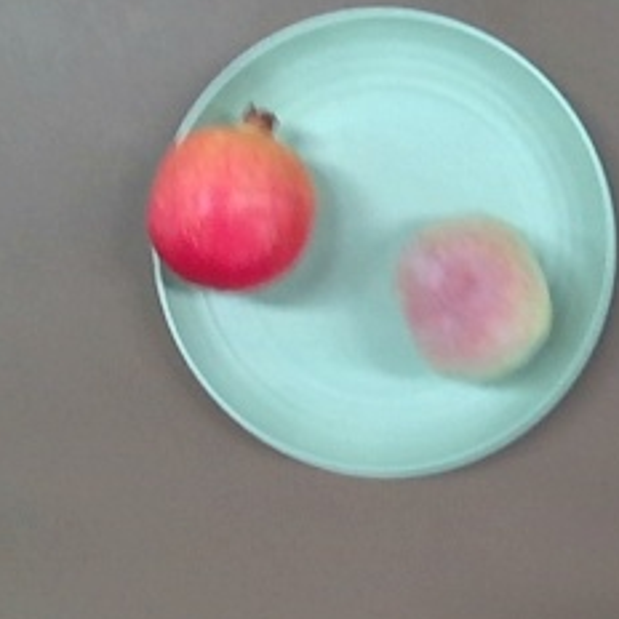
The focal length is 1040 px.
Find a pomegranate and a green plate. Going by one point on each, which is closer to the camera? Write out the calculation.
Pomegranate: at (230, 212), depth ≈ 46.4 cm
Green plate: at (420, 121), depth ≈ 51.8 cm
Depths: 46.4 < 51.8
Closer: pomegranate
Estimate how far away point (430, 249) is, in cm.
47.3
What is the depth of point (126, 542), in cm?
57.0
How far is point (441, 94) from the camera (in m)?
0.514
